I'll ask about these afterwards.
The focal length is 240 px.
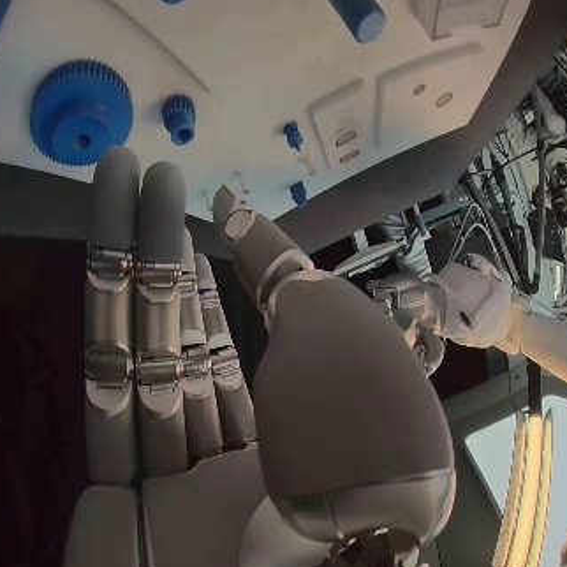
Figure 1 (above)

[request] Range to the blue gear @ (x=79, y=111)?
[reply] 0.078m.
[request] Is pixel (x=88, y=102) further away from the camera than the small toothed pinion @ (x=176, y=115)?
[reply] No.
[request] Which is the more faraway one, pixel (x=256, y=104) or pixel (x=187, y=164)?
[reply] Pixel (x=187, y=164).
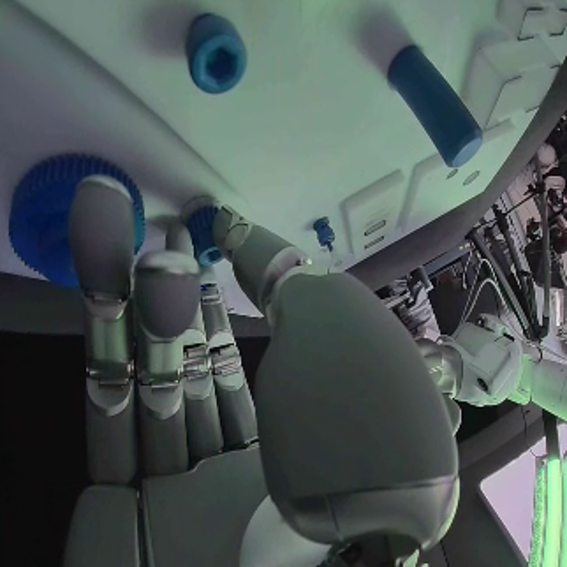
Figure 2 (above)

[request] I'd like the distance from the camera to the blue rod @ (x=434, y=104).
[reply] 0.062m.
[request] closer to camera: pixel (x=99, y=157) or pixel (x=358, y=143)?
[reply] Pixel (x=99, y=157).
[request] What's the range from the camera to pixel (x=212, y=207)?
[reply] 0.114m.
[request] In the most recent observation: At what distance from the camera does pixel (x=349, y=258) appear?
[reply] 0.293m.
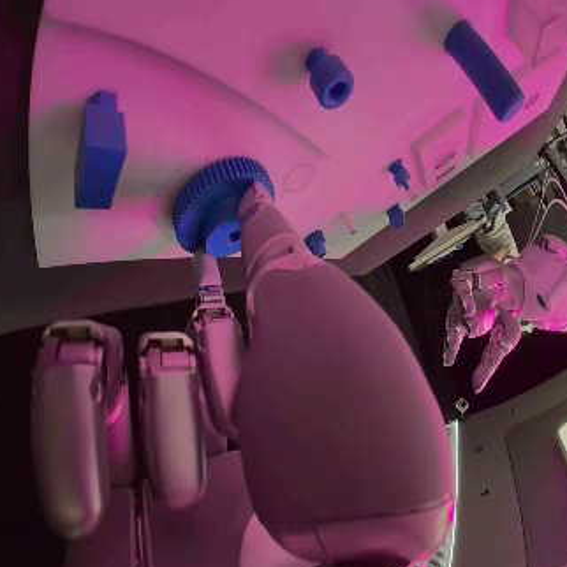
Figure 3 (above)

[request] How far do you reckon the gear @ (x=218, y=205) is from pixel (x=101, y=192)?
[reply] 0.064m.
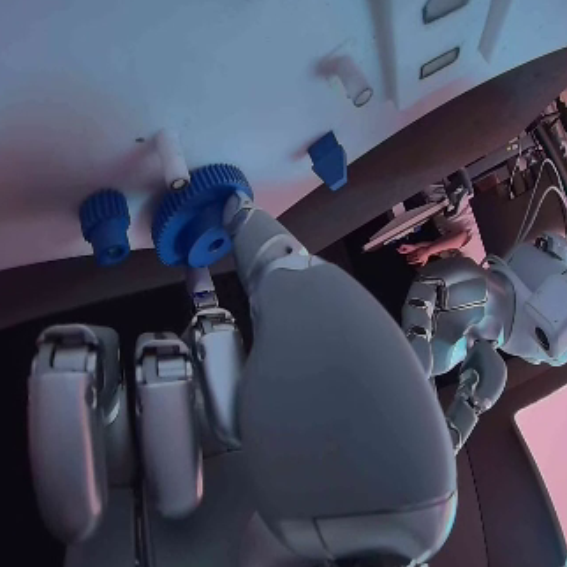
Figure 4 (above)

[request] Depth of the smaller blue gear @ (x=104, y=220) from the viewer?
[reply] 0.077m.
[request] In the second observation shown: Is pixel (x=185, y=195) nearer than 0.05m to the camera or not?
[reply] No.
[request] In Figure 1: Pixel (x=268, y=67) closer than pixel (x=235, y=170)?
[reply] Yes.
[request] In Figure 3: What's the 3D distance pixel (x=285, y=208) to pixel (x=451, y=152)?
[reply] 0.172m.
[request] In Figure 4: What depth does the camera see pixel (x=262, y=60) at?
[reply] 0.069m.
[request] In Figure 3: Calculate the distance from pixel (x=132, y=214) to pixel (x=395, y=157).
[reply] 0.193m.
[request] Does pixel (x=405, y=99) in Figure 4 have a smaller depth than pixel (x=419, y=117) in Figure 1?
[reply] Yes.
